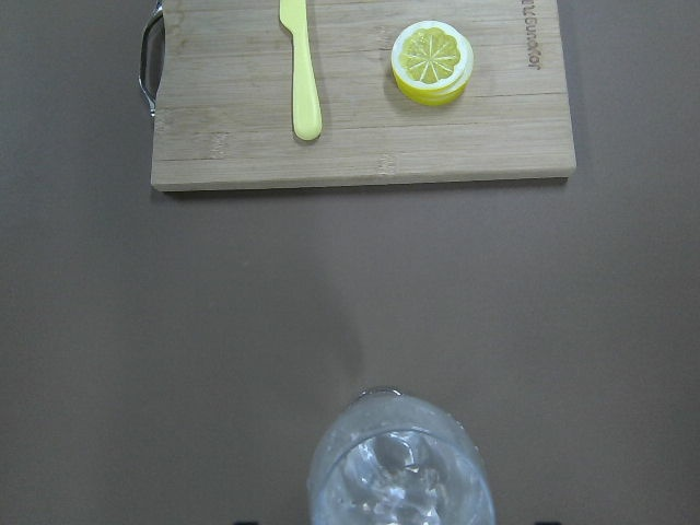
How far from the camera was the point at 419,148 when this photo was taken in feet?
1.29

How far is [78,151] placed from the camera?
1.389ft

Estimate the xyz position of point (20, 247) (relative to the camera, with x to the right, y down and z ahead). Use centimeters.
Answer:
(-26.8, -1.1, 40.9)

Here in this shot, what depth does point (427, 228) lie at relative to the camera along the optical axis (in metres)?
0.40

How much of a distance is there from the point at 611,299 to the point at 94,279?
1.309ft

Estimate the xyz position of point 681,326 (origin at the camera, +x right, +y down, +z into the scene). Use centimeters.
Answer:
(24.3, 4.8, 37.1)

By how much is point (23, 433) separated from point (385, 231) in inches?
12.36

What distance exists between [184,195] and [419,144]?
0.633 feet

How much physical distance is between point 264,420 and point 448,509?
0.702ft

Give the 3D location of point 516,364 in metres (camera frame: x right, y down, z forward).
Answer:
(0.122, 0.076, 0.372)

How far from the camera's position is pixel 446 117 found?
0.40 m

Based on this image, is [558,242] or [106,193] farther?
[106,193]

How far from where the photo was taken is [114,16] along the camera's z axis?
1.469 feet

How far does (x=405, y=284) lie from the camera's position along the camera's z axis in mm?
388

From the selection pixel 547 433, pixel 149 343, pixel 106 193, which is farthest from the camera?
pixel 106 193

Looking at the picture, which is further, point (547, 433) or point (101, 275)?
point (101, 275)

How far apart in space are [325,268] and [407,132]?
124mm

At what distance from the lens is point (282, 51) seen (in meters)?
0.41

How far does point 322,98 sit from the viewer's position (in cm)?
40.3

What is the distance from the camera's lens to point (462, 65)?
0.38 metres

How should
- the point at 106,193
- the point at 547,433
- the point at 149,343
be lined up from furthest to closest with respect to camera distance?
the point at 106,193 > the point at 149,343 > the point at 547,433

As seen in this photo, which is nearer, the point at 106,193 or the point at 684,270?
the point at 684,270

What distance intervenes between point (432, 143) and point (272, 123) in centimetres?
12.7
